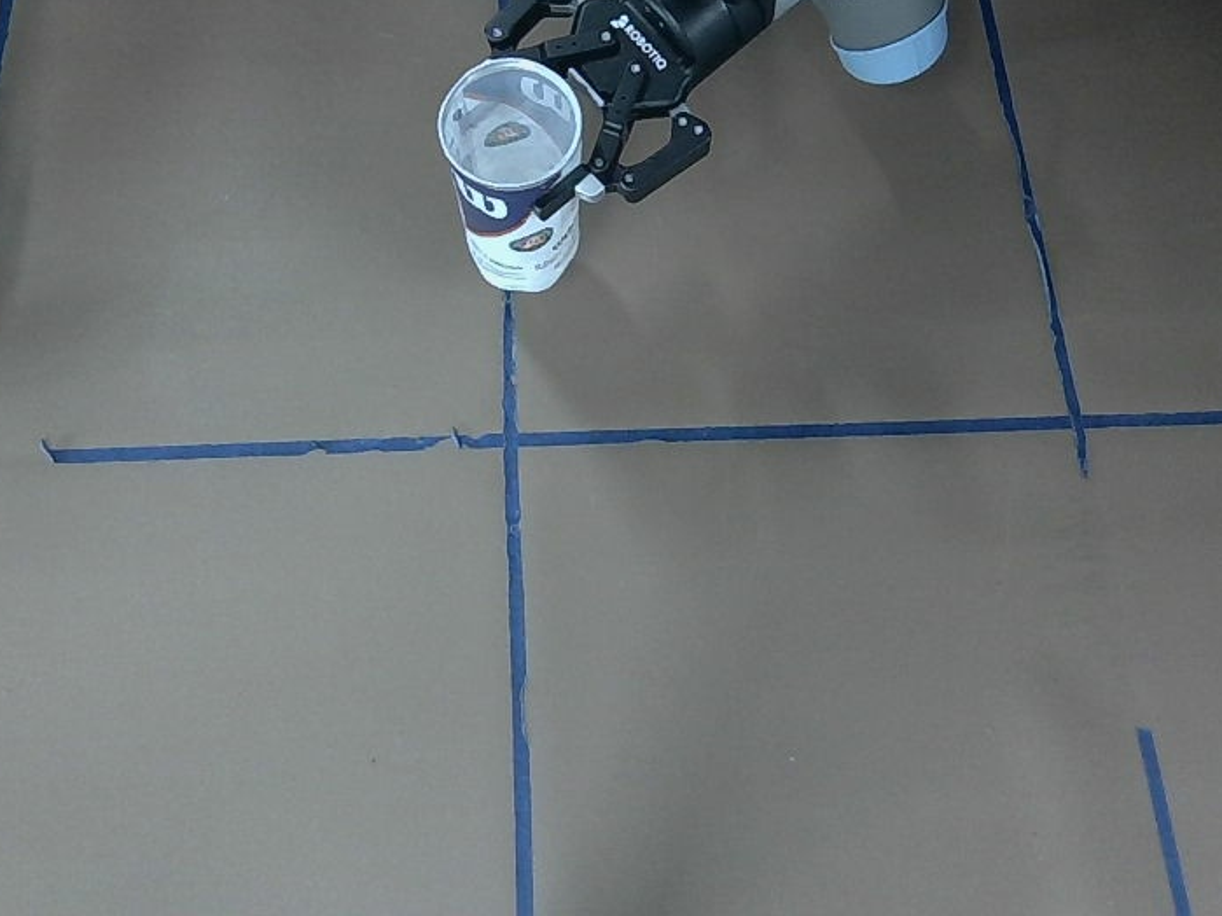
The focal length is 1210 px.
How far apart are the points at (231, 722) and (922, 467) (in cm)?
48.7
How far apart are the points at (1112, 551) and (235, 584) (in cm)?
58.7
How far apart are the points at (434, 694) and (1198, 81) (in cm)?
76.3
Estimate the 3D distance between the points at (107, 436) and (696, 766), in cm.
44.7
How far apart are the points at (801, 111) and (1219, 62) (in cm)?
35.8
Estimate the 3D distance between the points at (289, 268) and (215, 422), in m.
0.12
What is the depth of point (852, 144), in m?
0.95
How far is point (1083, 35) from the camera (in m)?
1.00
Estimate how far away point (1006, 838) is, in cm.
74.9
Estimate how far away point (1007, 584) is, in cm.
81.0
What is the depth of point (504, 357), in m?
0.86
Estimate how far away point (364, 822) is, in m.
0.73
